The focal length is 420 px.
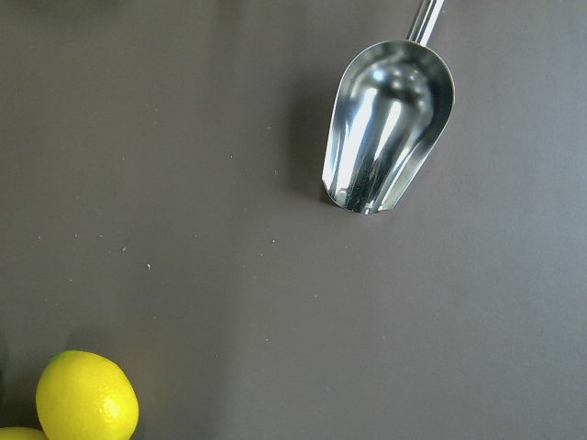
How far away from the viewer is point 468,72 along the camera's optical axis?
0.40 meters

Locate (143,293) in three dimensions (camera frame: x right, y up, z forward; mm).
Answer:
(-134, -67, 377)

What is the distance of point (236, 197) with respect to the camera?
38.6 cm

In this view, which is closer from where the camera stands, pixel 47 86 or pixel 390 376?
pixel 390 376

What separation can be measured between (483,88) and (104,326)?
16.13 inches

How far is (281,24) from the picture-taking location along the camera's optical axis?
40.5 cm

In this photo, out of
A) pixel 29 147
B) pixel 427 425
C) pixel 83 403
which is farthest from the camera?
pixel 29 147

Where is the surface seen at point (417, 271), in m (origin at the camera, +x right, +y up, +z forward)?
(0.110, -0.048, 0.380)

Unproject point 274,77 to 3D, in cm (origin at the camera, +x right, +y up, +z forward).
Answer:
(-1.9, 13.3, 39.9)

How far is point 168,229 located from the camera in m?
0.38

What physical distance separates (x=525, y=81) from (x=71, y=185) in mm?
433

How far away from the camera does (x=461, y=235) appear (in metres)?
0.38

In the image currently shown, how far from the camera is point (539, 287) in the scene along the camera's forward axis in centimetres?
37.9

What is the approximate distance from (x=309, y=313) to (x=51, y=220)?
0.811 feet

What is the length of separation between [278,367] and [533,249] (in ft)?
0.83

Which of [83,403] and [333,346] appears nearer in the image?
[83,403]

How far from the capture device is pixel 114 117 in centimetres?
39.4

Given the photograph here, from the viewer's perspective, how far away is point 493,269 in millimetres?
381

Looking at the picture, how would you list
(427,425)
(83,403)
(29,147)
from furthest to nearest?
1. (29,147)
2. (427,425)
3. (83,403)

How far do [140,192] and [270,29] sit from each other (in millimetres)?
196

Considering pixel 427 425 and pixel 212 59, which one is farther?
pixel 212 59

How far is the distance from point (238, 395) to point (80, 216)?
0.21 metres

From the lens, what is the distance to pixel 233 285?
1.240 ft
